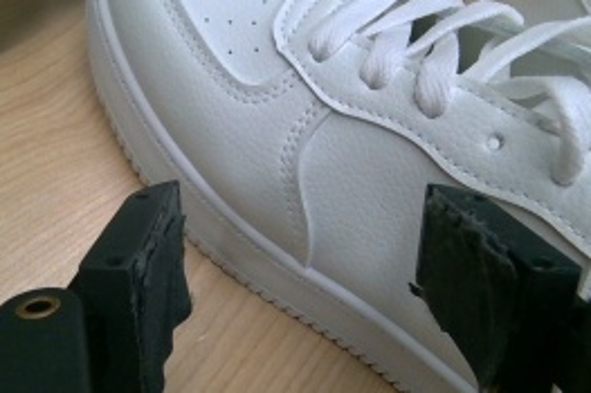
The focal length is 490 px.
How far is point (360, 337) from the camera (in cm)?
15.5
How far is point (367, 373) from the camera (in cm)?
16.9
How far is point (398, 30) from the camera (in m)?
0.132
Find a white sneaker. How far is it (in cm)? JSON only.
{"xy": [279, 104], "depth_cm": 13.3}
